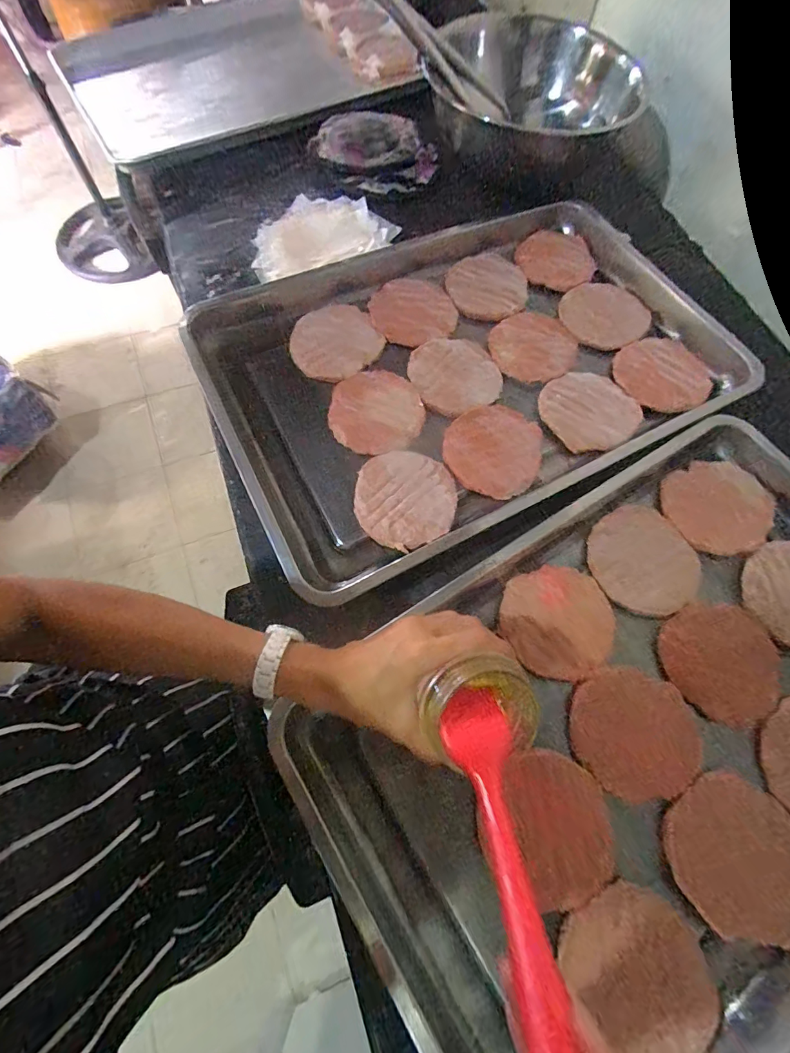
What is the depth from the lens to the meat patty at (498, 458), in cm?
51.4
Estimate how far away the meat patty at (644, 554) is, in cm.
46.6
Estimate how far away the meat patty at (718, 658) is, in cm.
43.2
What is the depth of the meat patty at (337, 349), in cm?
56.2
